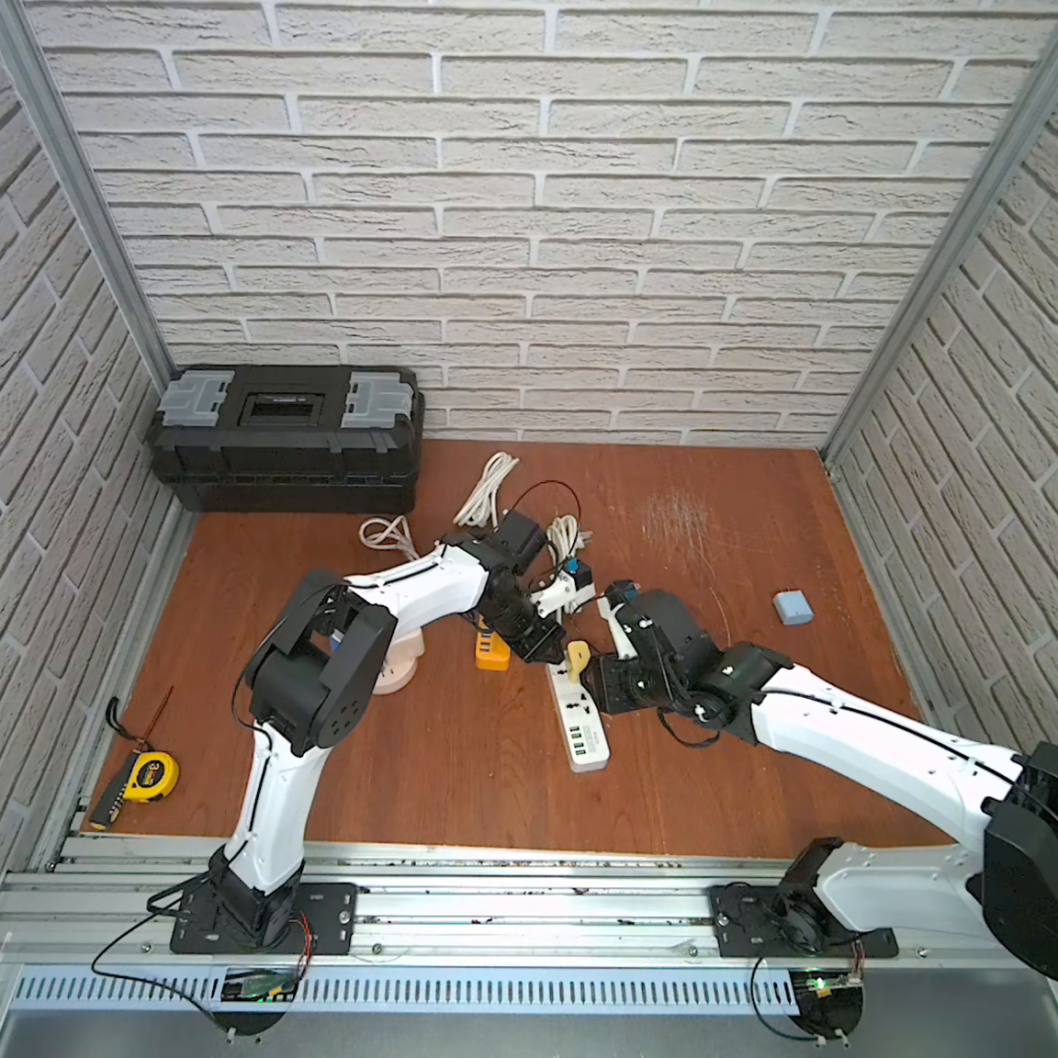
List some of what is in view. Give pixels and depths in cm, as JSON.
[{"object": "black plastic toolbox", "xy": [221, 438], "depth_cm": 100.5}, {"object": "yellow tape measure", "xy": [145, 776], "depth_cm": 83.6}]
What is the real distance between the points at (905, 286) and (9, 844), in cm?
143.3
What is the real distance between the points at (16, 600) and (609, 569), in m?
0.807
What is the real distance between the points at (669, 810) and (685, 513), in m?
0.492
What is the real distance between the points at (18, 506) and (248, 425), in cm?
32.5
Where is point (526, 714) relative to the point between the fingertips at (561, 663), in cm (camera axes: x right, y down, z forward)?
-4.9, 6.9, -0.9
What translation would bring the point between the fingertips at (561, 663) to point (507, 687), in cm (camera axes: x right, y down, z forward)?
-7.5, 3.8, 1.7
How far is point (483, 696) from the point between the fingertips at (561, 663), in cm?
11.9
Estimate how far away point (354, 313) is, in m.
1.059
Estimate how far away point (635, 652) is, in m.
0.675
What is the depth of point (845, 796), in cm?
85.2
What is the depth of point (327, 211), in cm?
93.1
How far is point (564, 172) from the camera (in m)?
0.886
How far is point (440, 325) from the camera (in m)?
1.078
